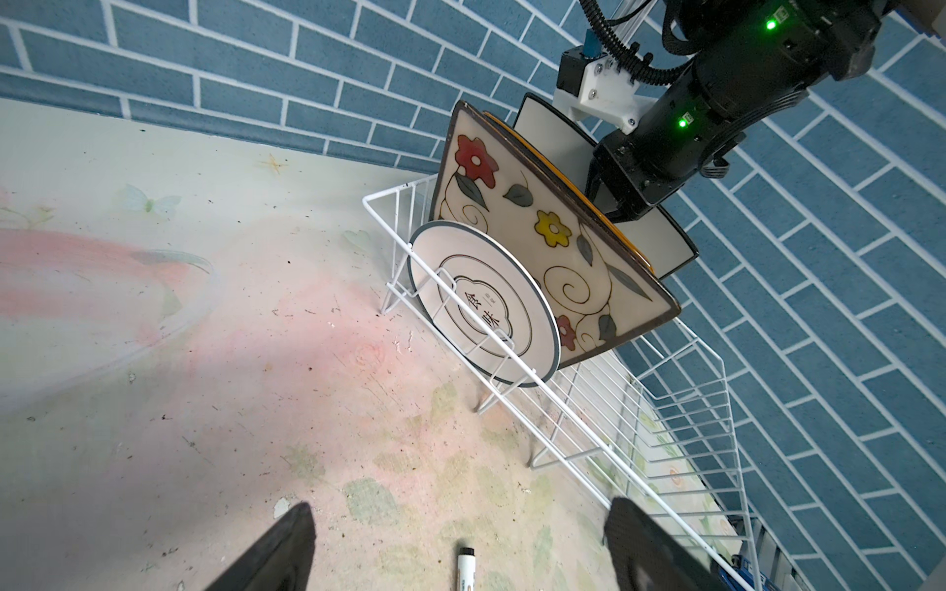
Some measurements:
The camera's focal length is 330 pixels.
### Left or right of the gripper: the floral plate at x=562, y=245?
Right.

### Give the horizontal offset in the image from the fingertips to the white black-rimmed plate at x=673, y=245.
Right: 19.1 cm.

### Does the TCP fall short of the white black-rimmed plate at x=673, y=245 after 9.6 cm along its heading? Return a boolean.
True

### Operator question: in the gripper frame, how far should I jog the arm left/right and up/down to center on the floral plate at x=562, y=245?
Right: 8.6 cm / up: 2.0 cm.

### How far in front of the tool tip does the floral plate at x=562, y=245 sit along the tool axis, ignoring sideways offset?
20.3 cm.

